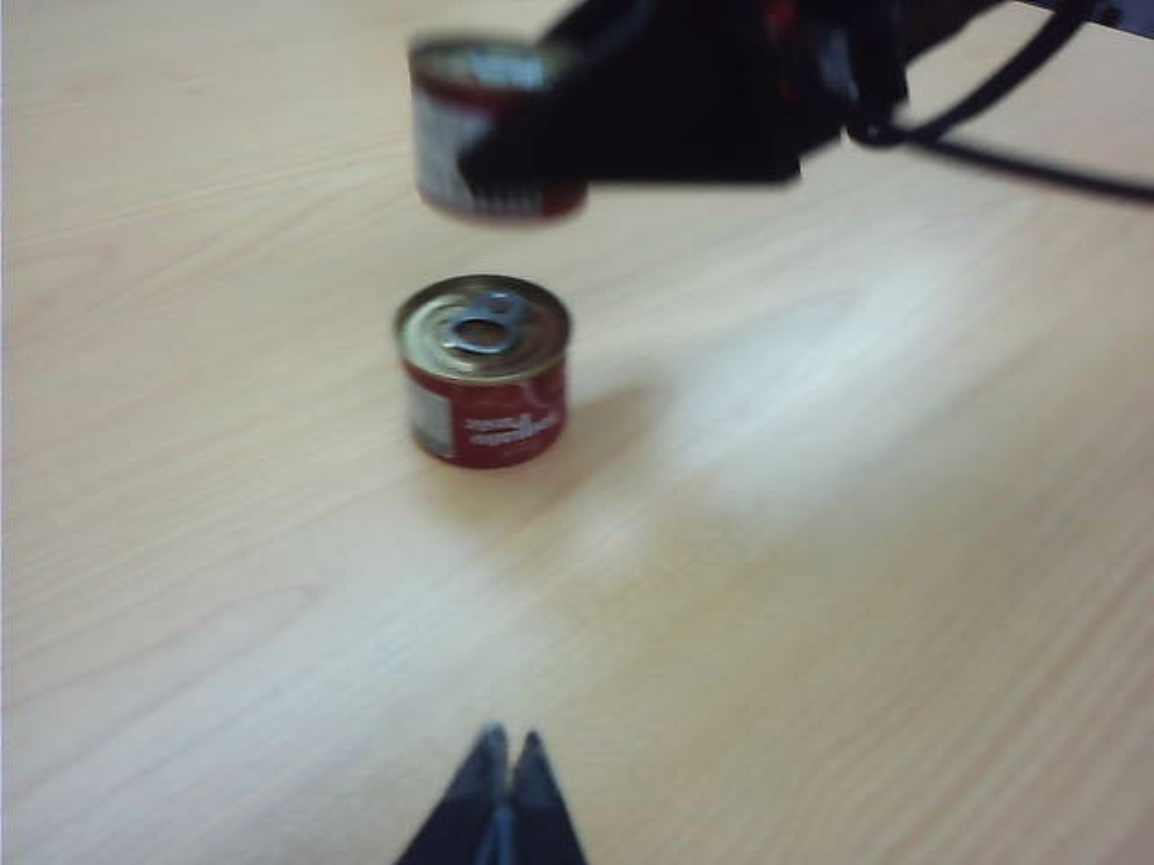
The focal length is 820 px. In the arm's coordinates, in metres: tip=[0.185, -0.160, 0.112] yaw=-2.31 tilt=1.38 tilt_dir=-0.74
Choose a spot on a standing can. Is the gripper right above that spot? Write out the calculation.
Standing can: pixel (484, 377)
Spot straight below the gripper: below the picture
Gap right in the picture ≈ -0.023 m
Gap up in the picture ≈ 0.143 m
Picture right, in the arm's axes = (cos(yaw), sin(yaw)) = (cos(-2.31), sin(-2.31)) = (-0.674, -0.739)
Picture up, in the arm's axes = (-sin(yaw), cos(yaw)) = (0.739, -0.674)
Move = gap right · picture right + gap up · picture up = -0.023 · (-0.674, -0.739) + 0.143 · (0.739, -0.674) = (0.121, -0.079) m
Target = tip + move = (0.185, -0.160) + (0.121, -0.079) = (0.306, -0.239) m
Length of the move = √(0.121² + (-0.079)²) = 0.145 m
Lined up (within 0.02 m)? 0.145 ≥ 0.02, so no
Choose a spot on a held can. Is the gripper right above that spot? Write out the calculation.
Held can: pixel (440, 141)
Spot straight below the gripper: below the picture
Gap right in the picture ≈ -0.034 m
Gap up in the picture ≈ 0.177 m
Picture right, in the arm's axes = (cos(yaw), sin(yaw)) = (cos(-2.31), sin(-2.31)) = (-0.674, -0.739)
Picture up, in the arm's axes = (-sin(yaw), cos(yaw)) = (0.739, -0.674)
Move = gap right · picture right + gap up · picture up = -0.034 · (-0.674, -0.739) + 0.177 · (0.739, -0.674) = (0.154, -0.094) m
Target = tip + move = (0.185, -0.160) + (0.154, -0.094) = (0.339, -0.254) m
Length of the move = √(0.154² + (-0.094)²) = 0.180 m
Lined up (within 0.02 m)? 0.180 ≥ 0.02, so no
